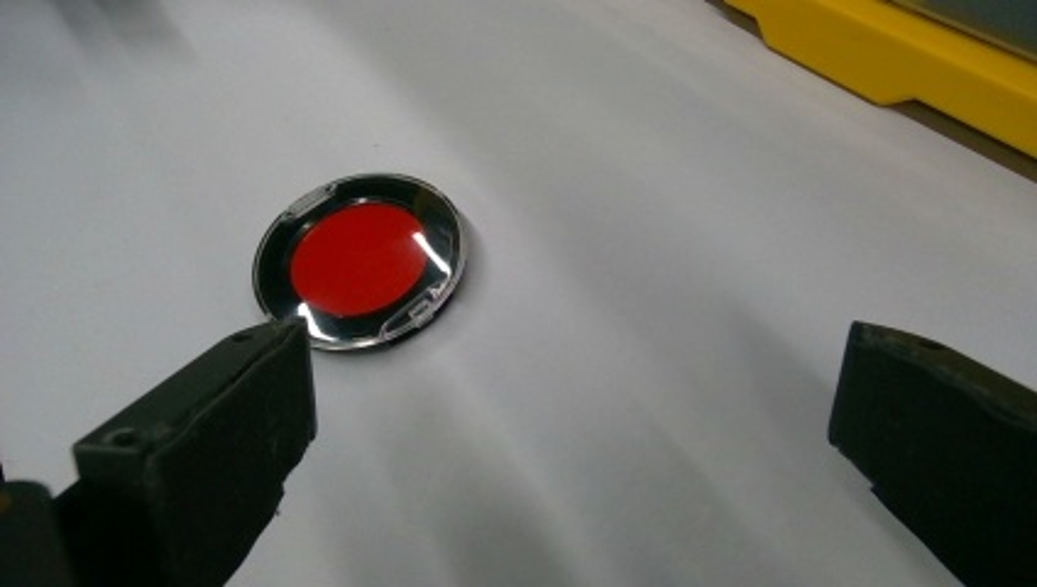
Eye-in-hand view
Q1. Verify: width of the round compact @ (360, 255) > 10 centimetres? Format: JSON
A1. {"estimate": false}

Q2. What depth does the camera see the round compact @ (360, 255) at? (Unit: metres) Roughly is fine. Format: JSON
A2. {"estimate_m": 0.15}

